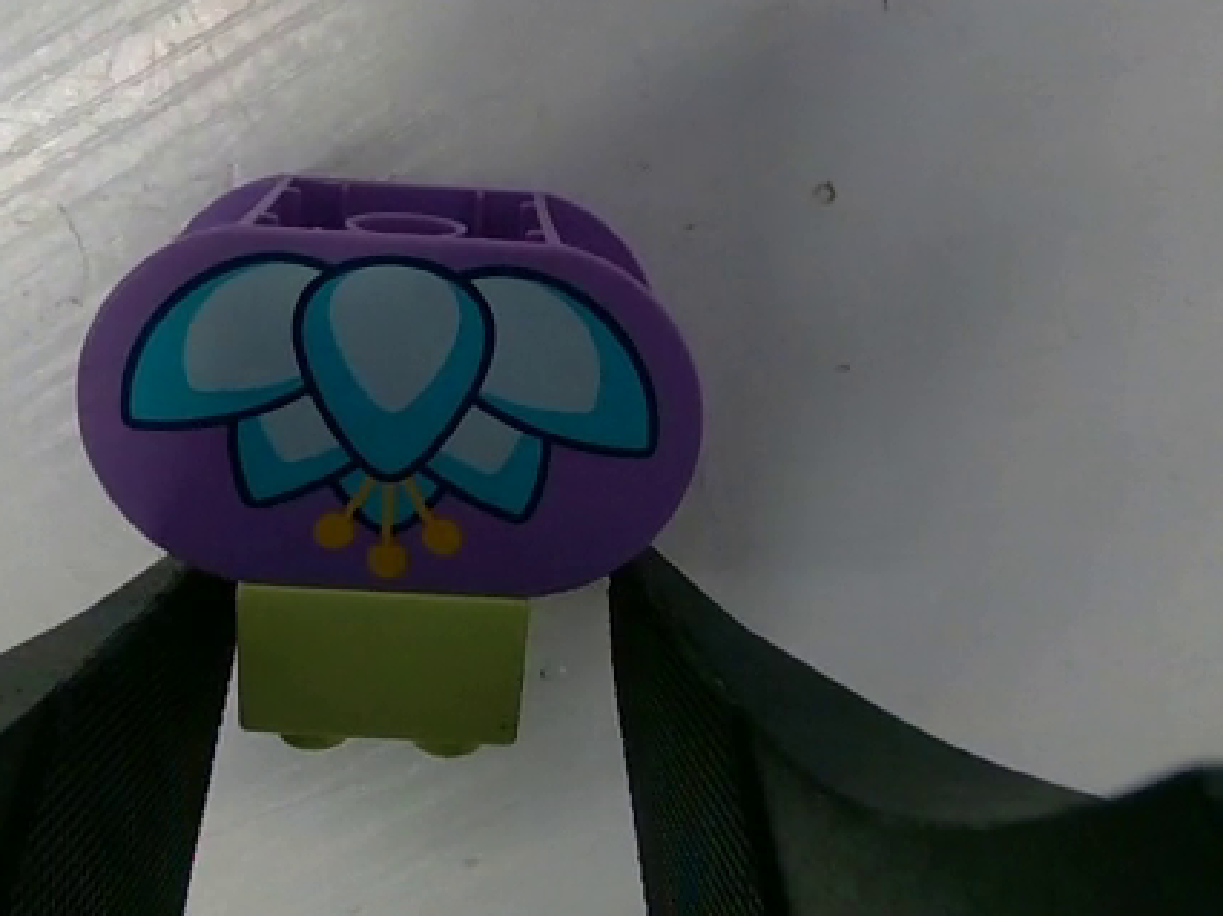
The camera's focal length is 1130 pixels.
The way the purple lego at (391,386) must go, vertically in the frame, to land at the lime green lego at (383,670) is down.
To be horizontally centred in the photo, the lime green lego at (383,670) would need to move right.
